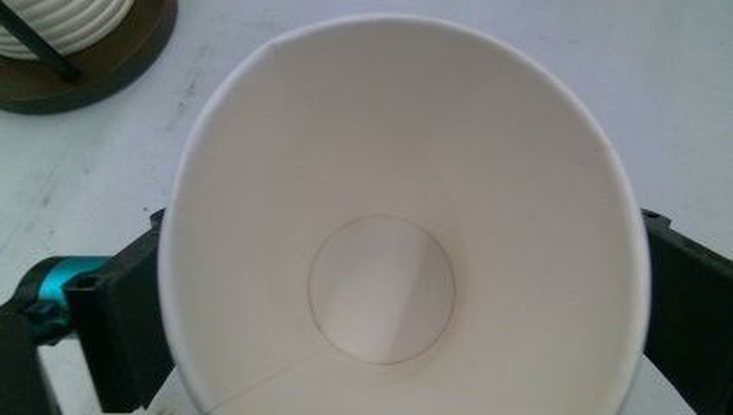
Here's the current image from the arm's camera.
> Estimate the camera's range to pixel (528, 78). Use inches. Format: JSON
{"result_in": 2.7}
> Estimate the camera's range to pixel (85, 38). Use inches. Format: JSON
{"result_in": 6.4}
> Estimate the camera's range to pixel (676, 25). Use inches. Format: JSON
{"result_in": 7.2}
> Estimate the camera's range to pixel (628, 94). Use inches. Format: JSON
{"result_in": 6.7}
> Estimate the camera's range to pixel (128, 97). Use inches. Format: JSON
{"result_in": 6.7}
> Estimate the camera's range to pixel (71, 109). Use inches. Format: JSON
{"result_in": 6.6}
